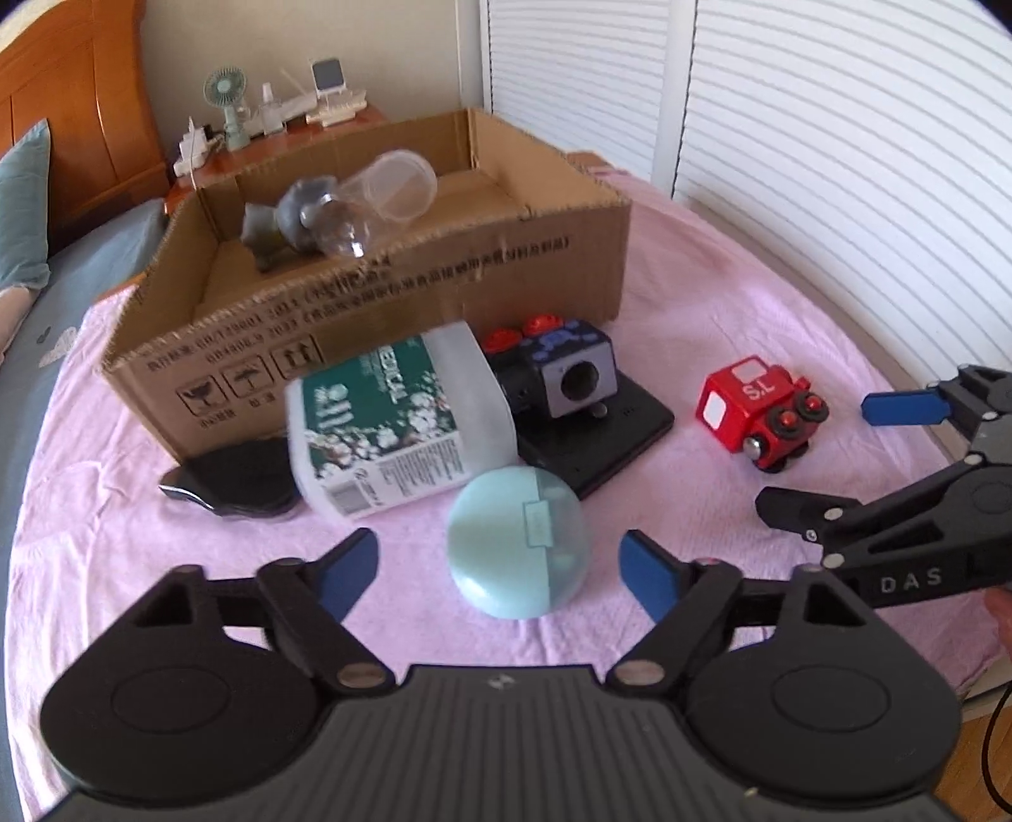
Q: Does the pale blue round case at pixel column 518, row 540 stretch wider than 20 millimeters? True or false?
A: true
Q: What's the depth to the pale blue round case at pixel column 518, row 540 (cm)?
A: 15.8 centimeters
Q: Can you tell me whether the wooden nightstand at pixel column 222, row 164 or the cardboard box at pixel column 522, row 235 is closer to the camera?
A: the cardboard box
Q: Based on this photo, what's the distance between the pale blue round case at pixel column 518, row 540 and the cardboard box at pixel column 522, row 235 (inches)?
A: 4.8 inches
